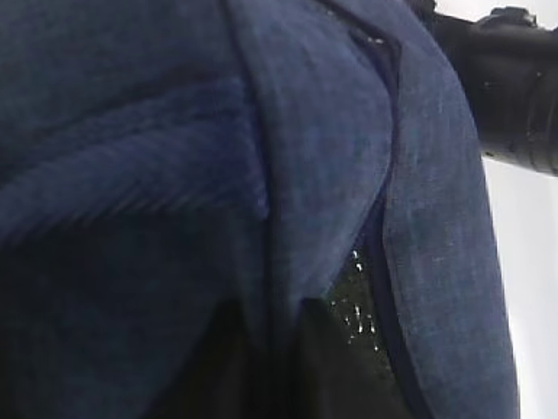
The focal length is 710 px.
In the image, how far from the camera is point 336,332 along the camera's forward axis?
4.13 inches

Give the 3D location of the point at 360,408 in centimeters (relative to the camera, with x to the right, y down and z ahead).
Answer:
(0.9, 2.3, 8.6)

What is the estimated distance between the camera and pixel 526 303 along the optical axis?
0.52 m

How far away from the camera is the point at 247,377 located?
95 mm

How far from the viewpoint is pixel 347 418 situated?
0.274 ft

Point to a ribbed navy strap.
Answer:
(99, 179)

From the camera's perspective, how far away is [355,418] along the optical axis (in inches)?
3.29

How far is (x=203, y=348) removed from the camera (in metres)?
0.10

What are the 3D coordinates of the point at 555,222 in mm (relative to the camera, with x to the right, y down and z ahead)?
(211, 9, 554)

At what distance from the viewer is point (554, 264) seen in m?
0.55

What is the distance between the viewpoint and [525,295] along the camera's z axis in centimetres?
52.0
